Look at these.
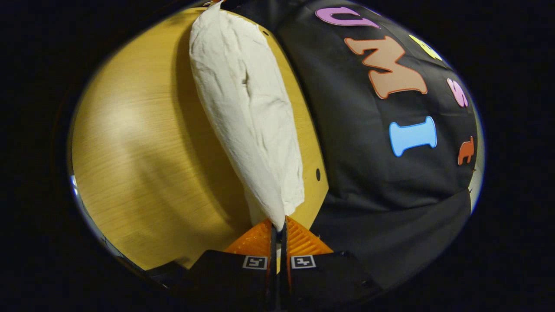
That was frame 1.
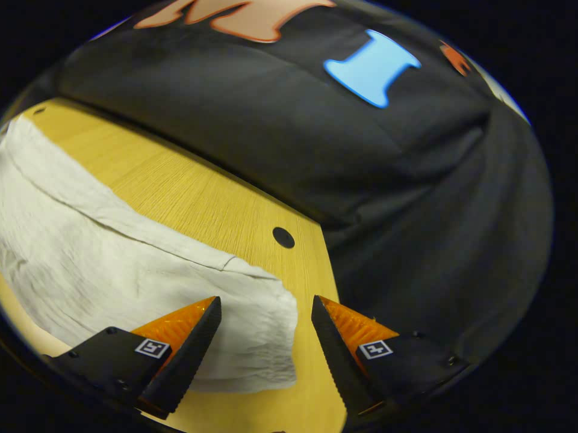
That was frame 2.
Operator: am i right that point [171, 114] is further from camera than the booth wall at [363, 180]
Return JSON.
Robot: {"value": false}
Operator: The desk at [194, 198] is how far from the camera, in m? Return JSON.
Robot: {"value_m": 0.30}
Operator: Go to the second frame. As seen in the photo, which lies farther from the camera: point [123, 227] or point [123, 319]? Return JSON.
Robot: {"value": "point [123, 227]"}
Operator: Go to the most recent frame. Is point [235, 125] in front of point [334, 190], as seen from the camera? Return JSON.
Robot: {"value": true}
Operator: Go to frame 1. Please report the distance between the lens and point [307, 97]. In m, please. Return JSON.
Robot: {"value_m": 0.63}
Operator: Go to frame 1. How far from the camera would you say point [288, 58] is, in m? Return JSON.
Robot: {"value_m": 0.56}
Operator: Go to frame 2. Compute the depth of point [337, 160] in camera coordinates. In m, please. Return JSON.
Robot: {"value_m": 0.46}
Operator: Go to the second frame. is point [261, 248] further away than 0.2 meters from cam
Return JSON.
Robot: {"value": true}
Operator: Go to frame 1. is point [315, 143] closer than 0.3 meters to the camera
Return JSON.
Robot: {"value": false}
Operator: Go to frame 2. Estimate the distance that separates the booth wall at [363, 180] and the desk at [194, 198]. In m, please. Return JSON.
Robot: {"value_m": 0.43}
